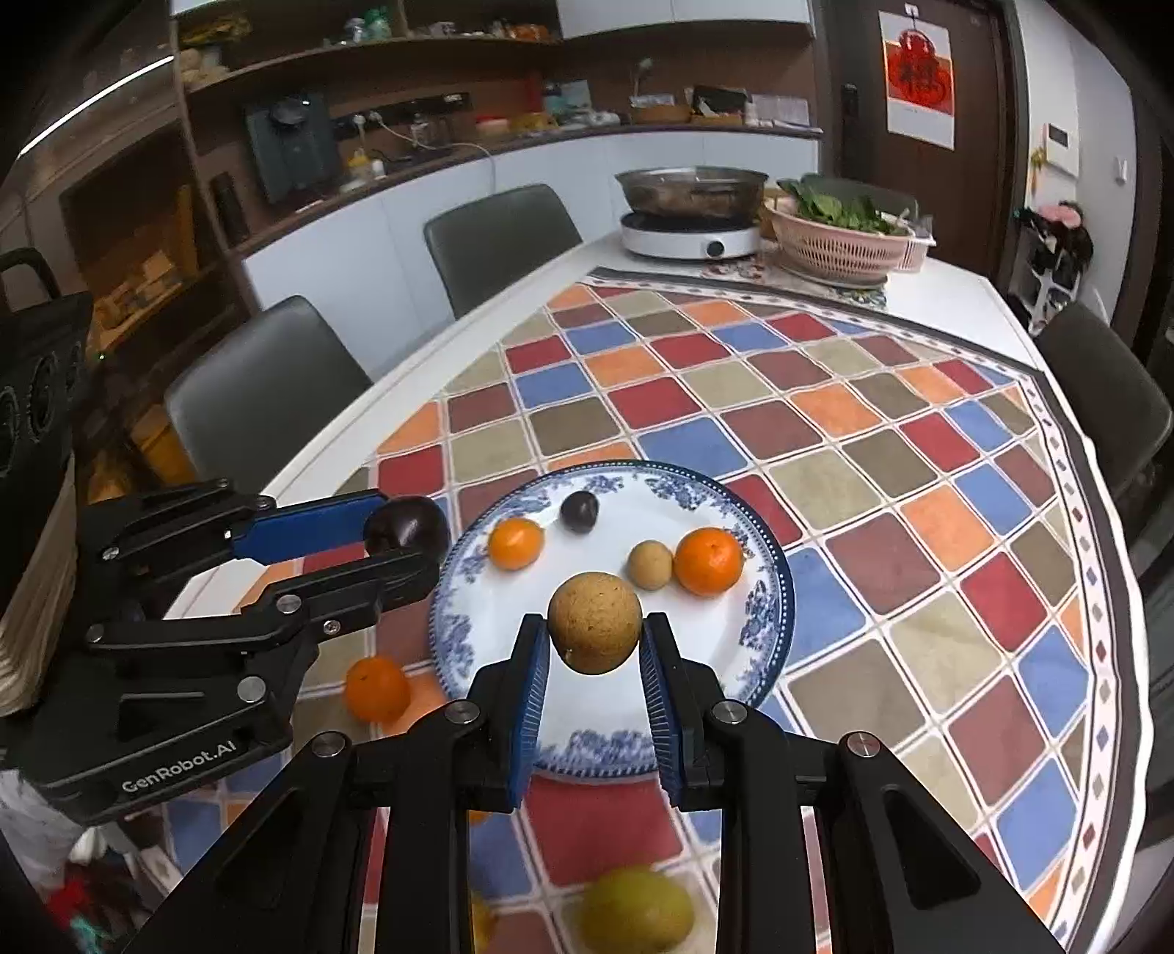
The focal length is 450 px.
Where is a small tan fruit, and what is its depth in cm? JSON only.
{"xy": [650, 563], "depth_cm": 25.7}
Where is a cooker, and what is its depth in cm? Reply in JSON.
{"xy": [690, 241], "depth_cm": 59.4}
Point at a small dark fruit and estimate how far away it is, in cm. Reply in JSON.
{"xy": [580, 511], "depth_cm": 29.4}
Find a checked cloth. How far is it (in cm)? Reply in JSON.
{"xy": [918, 529], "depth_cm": 26.5}
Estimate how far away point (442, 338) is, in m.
0.565
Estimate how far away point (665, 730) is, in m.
0.077
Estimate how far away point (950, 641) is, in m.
0.207
